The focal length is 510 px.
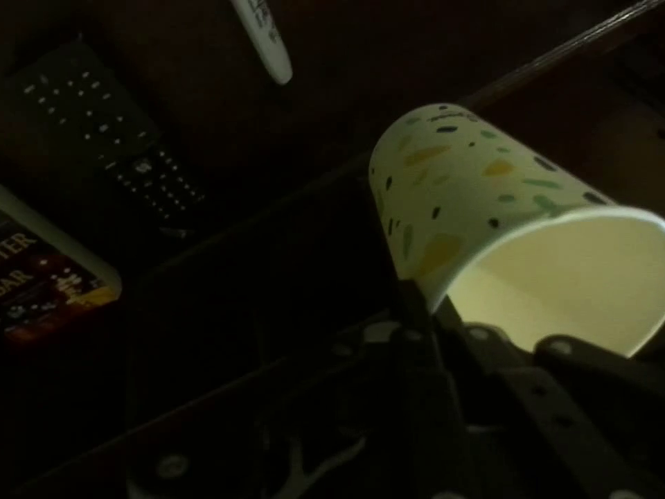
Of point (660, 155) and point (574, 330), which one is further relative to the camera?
point (660, 155)

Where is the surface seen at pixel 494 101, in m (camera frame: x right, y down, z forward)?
(0.127, -0.116, 0.400)

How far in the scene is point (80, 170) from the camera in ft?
1.182

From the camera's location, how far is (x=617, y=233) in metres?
0.173

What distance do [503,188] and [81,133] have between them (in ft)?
0.874

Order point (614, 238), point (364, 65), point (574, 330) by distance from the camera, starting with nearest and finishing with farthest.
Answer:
point (614, 238)
point (574, 330)
point (364, 65)

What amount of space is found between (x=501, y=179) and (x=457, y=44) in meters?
0.241

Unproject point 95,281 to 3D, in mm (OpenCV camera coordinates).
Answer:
(-186, 25, 396)

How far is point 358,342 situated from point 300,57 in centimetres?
26.7

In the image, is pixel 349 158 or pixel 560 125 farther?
pixel 349 158

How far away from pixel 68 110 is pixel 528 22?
1.037 feet

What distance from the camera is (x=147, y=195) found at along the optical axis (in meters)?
0.363

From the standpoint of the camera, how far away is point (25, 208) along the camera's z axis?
14.05 inches

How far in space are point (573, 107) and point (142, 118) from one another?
30.0cm

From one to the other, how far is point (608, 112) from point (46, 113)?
0.369 metres

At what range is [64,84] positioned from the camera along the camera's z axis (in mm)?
290

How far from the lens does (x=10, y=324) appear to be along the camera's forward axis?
0.402 meters

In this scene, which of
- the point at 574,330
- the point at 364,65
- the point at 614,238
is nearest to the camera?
the point at 614,238

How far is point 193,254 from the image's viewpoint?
43.3 cm

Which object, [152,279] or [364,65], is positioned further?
[152,279]

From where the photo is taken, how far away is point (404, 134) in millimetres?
217

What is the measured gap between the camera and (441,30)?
35.5cm

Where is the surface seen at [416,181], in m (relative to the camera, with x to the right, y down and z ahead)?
(0.031, -0.025, 0.188)
